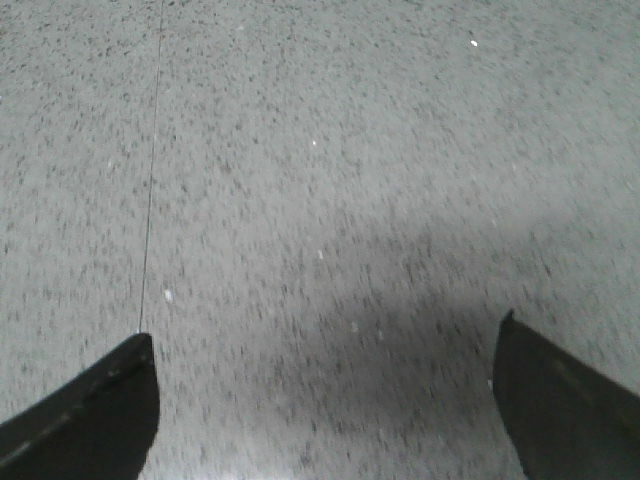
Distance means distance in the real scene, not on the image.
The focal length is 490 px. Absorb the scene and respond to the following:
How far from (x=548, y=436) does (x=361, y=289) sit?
17.2 cm

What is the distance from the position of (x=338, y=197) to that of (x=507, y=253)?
9.7 centimetres

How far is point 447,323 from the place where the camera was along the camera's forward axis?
0.845 feet

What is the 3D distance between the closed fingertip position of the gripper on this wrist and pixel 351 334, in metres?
0.14

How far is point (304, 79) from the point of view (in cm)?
30.4

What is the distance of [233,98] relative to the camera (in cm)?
30.0

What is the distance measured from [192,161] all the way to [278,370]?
12.8cm

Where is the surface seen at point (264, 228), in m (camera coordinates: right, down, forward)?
(-0.029, 0.000, 0.274)

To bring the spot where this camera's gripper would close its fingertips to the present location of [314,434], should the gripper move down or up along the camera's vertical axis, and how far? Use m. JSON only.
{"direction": "down", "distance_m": 0.068}

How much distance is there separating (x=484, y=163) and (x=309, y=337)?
14.1 cm

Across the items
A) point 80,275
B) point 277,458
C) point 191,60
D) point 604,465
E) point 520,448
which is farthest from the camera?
point 191,60

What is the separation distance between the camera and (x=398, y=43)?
31.2cm

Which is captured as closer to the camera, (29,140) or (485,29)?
(29,140)

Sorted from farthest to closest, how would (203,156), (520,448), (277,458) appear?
(203,156) → (277,458) → (520,448)

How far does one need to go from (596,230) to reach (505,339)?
7.93 inches

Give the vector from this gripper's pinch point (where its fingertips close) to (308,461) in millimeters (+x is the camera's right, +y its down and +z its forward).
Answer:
(-7, 80, 121)

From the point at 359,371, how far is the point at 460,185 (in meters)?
0.12

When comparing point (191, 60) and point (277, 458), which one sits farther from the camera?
point (191, 60)

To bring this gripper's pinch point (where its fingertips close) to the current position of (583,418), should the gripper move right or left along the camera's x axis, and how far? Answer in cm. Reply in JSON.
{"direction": "right", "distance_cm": 4.0}

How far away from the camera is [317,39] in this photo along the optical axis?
313mm

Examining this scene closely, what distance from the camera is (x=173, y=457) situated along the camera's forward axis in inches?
9.39

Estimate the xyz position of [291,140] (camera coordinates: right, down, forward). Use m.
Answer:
(-0.015, -0.052, 0.291)

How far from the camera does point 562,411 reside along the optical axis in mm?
86

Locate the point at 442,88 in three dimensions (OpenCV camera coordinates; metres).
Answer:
(0.077, -0.085, 0.301)

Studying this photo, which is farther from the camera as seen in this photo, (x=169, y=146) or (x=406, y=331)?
(x=169, y=146)

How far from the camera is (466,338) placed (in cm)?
25.5

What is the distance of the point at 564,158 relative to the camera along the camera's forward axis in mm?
286
